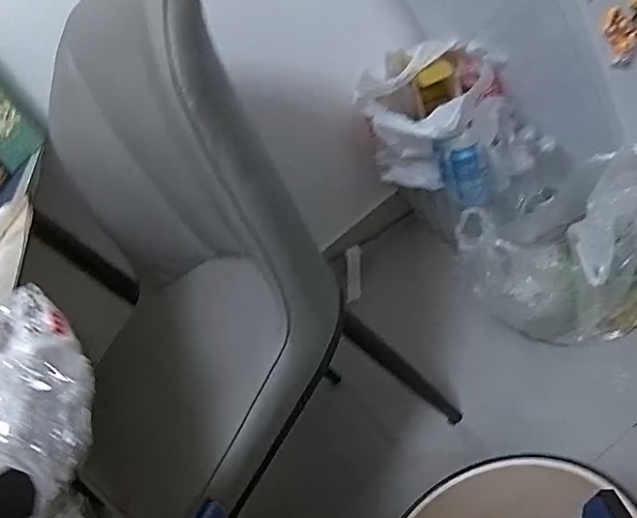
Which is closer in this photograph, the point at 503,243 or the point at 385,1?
the point at 503,243

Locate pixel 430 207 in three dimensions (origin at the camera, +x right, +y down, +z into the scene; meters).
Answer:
(0.229, -0.108, 1.217)

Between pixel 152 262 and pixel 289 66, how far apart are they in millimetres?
507

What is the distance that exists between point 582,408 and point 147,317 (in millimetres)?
720

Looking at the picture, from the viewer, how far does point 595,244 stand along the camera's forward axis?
31.23 inches

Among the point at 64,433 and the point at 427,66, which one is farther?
the point at 427,66

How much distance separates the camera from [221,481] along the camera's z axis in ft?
2.007

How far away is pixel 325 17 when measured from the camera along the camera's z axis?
3.839 feet

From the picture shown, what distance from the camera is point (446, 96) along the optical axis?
1.116 metres

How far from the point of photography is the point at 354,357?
1241 millimetres

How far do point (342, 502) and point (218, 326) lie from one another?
0.442 meters

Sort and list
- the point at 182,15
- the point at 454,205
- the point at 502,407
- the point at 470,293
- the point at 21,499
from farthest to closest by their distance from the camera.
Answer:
the point at 470,293 > the point at 454,205 > the point at 502,407 > the point at 182,15 > the point at 21,499

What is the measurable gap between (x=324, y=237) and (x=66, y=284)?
60.7 cm

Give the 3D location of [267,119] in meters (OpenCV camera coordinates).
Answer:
(-0.111, -0.294, 1.230)

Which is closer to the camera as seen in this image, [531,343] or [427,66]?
[531,343]

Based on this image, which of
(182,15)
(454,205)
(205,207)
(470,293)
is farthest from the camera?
(470,293)

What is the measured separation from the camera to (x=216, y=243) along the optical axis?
0.913 meters

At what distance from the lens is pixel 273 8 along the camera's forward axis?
1.131m

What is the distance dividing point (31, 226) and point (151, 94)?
16.47 inches

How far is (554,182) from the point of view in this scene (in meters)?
1.014

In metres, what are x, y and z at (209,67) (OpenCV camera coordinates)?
(-0.114, -0.197, 0.582)

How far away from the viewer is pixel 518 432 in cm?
90.8

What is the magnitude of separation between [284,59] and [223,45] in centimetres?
13.1
